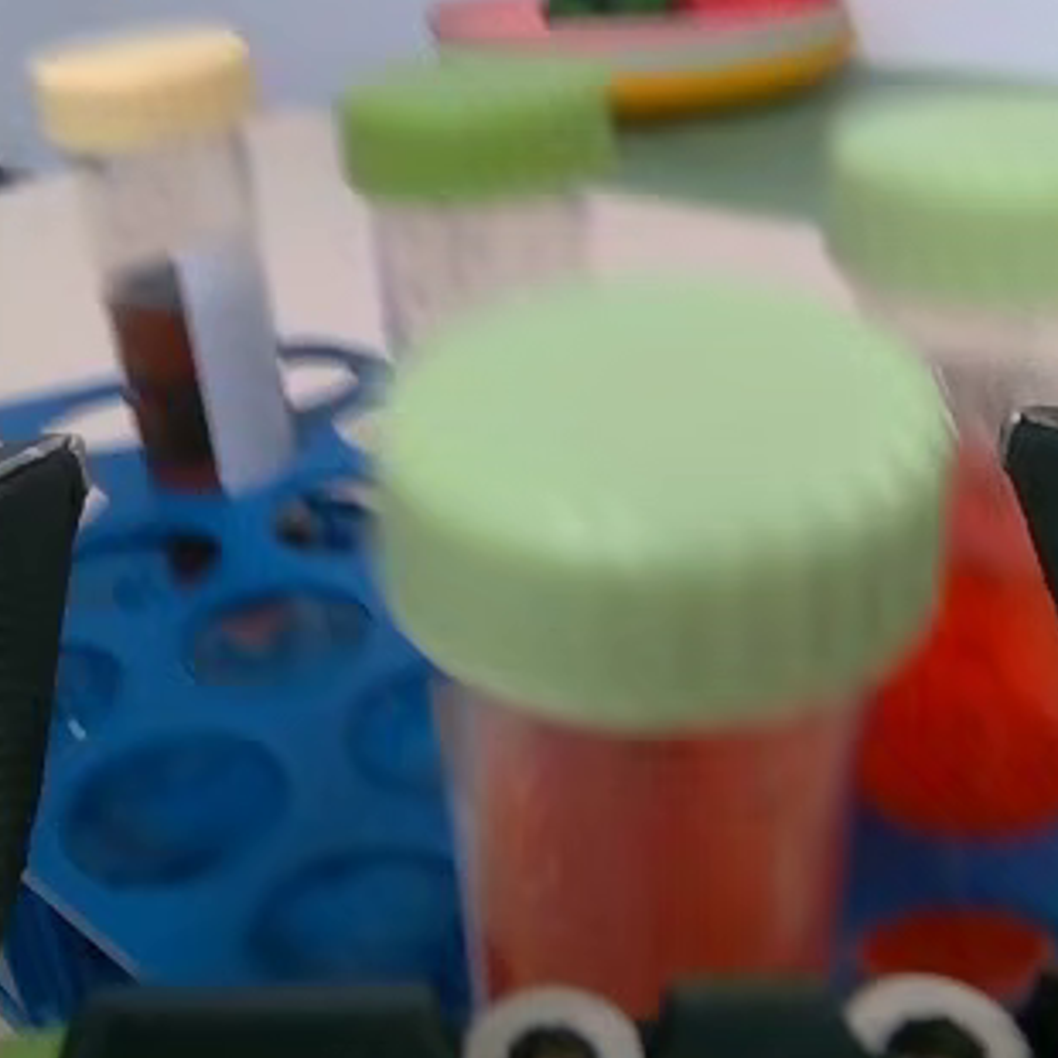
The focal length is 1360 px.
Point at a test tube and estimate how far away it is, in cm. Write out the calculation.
Position in the image: (663, 499)
Edge pixels: (424, 650), (902, 650)
Span in pixels = 902 - 424 = 478 px
True span: about 2.7 cm
Depth = focal length * true span / span in pixels = 1360 * 2.7 / 478 = 7.7 cm
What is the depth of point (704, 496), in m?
0.072
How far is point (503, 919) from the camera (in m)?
0.096
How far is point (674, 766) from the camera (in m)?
0.079
